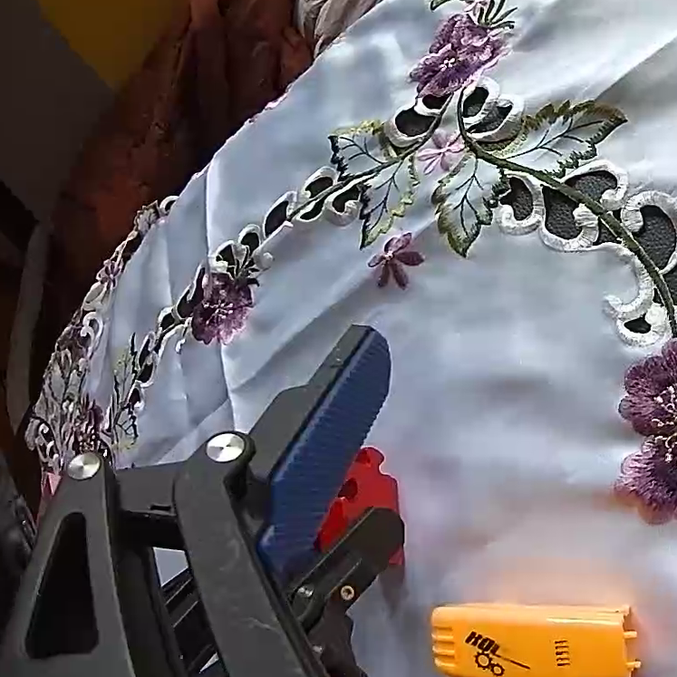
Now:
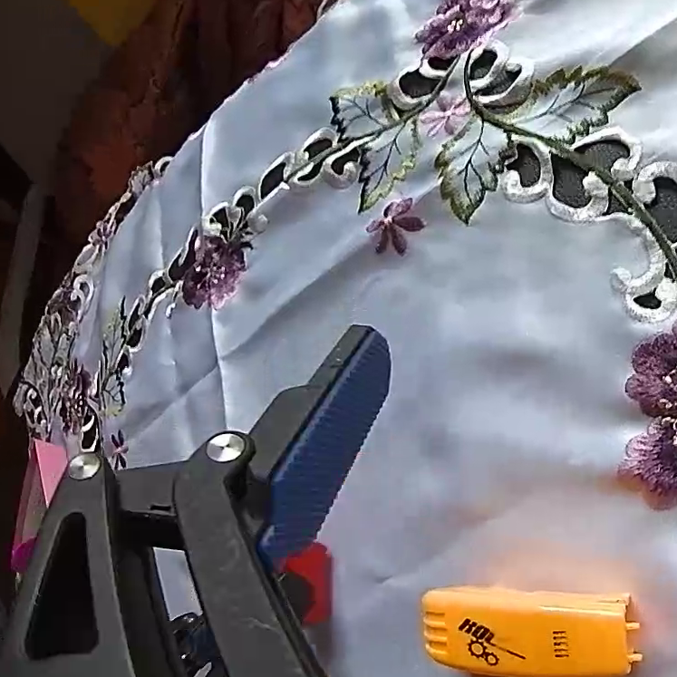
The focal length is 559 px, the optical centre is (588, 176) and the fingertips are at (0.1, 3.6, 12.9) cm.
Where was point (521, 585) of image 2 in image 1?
[523, 599]
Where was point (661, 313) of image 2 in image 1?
[650, 336]
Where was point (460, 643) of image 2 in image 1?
[467, 655]
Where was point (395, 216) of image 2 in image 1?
[395, 251]
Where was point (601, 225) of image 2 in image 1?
[592, 254]
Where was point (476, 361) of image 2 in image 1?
[473, 388]
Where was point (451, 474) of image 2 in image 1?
[453, 494]
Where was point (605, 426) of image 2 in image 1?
[599, 446]
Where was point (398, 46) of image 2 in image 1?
[393, 85]
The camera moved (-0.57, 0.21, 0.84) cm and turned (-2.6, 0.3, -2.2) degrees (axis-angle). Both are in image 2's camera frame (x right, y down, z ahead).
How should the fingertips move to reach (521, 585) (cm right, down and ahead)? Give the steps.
Match in image 1: (523, 599)
Lens distortion: too large to triangulate
Depth by eye ≈ 14.4 cm
Right of the camera ≈ -2.2 cm
Down from the camera ≈ 13.2 cm
Offset = (right, down, depth) − fingertips = (-2.2, 13.2, 14.4) − (0.1, 3.6, 12.9) = (-2.3, 9.6, 1.5) cm
If I closed now, would that point be between the fingertips? no
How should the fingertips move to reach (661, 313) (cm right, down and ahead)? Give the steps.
Match in image 1: (650, 336)
Lens distortion: small
Corrected for the turn = (650, 336) rotated by (2.6, -0.3, 2.2) degrees = (641, 311)
Shift in x = 641 − 661 = -20 px
Pixels from centre = 641 − 588 = 53 px
Depth = (focal length × move right − pixels from centre × move ahead) ÷ shift = (559 × (-0.57) − 53 × 0.84) ÷ (-20) = (-318.63 − 44.52) ÷ (-20) = -363.15 ÷ (-20) = 18.2 cm
Right of the camera = (x − centre x) × depth ÷ focal length = (661 − 588) × 18.2 ÷ 559 = 2.4 cm
Down from the camera = (y − centre y) × depth ÷ focal length = (313 − 176) × 18.2 ÷ 559 = 4.5 cm
Offset = (right, down, depth) − fingertips = (2.4, 4.5, 18.2) − (0.1, 3.6, 12.9) = (2.3, 0.9, 5.3) cm
If I closed now, would that point be between the fingertips? no
